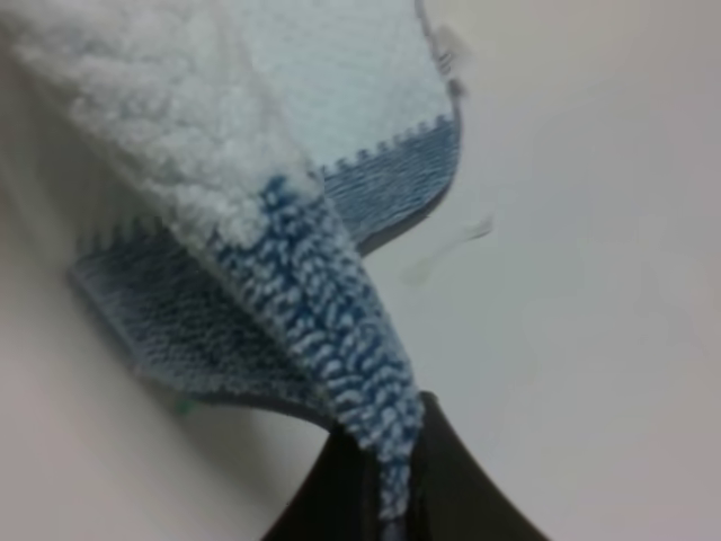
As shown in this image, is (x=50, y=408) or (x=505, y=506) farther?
(x=50, y=408)

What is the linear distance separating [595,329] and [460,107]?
0.13 meters

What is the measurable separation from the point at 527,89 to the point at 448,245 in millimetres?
84

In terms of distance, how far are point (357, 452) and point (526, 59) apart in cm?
27.2

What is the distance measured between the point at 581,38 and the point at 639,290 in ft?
0.41

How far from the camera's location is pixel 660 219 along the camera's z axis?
349 millimetres

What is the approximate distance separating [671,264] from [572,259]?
0.193 ft

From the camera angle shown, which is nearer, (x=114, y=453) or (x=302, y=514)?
(x=302, y=514)

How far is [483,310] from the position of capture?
12.43 inches

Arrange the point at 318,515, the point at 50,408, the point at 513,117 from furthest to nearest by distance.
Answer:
the point at 513,117 → the point at 50,408 → the point at 318,515

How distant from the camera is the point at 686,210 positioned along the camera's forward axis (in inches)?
13.96

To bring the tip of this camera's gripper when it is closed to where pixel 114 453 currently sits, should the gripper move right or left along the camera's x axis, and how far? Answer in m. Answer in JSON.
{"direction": "left", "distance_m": 0.096}

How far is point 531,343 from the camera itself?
0.32 metres

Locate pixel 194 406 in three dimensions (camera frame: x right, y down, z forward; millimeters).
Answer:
(-66, 53, 274)

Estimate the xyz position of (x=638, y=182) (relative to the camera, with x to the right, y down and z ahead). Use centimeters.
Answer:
(13.8, -4.4, 34.5)

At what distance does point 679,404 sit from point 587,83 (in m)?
0.17

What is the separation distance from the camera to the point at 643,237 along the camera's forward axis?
346 millimetres

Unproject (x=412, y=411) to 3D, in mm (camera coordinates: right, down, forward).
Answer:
(8, 22, 105)

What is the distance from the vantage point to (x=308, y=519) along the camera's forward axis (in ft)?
0.27

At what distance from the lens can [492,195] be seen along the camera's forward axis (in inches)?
12.52

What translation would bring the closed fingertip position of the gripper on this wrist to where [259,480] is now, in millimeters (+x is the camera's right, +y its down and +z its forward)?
(-44, 55, 160)

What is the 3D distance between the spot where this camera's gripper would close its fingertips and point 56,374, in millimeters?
179

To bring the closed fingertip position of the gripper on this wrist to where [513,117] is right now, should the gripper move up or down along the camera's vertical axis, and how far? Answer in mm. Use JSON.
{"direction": "up", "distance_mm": 101}

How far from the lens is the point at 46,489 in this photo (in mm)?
255

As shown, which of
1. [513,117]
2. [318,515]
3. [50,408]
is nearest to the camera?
[318,515]

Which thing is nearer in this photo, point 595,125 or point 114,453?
point 114,453

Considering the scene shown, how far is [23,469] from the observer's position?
25.2 centimetres
